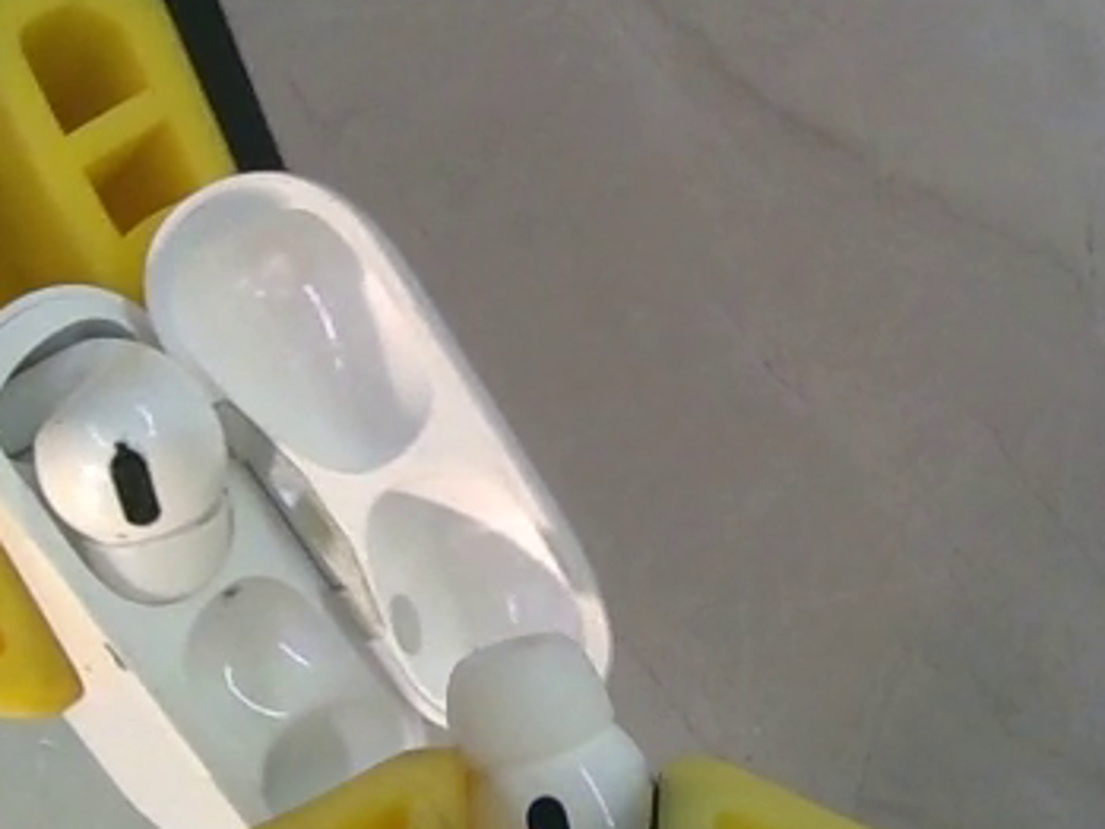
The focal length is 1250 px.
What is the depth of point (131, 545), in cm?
10.1
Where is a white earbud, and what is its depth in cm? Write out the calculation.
Pixel: (131, 444)
Edges: (107, 338), (158, 599)
Apparent size = √((158 - 107)² + (599 - 338)²) = 266 px
True size ≈ 2.2 cm
Distance = focal length × true size / apparent size = 1250 × 2.2 / 266 = 10.3 cm
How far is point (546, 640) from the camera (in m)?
0.094
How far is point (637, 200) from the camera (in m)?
0.352
